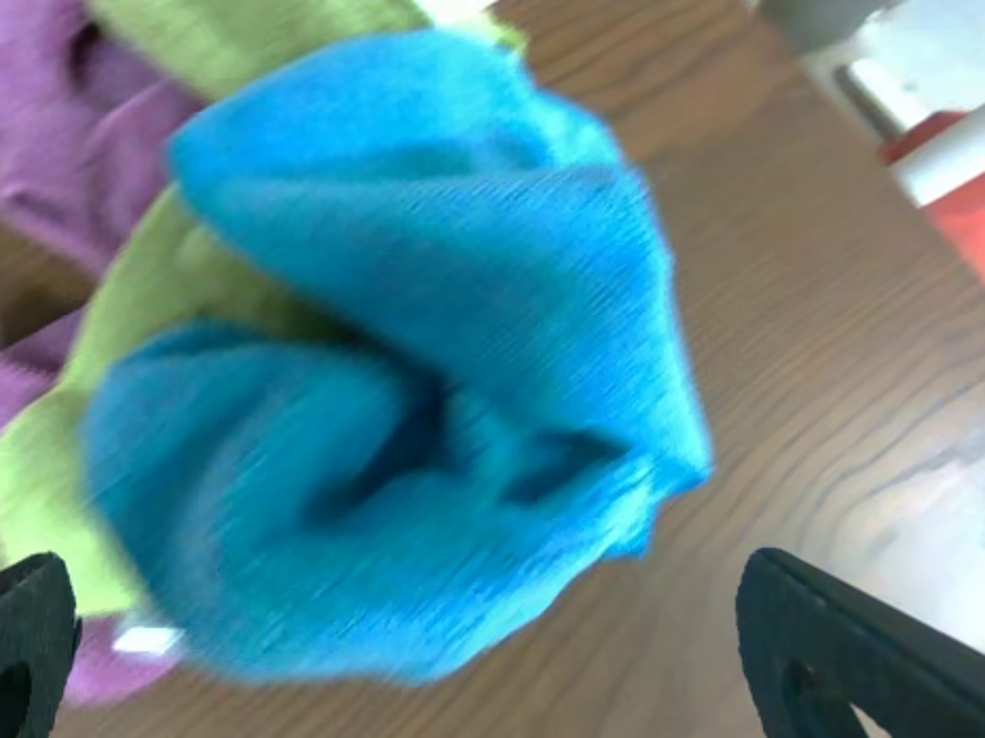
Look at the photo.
the whole cloth near <362, 493> from gripper fingertips: 6.8 centimetres
fingertip centering move for the green cloth near <225, 28>: 5.1 centimetres left, 7.5 centimetres up
the green cloth near <225, 28> along-axis offset from the jaw tips: 15.2 centimetres
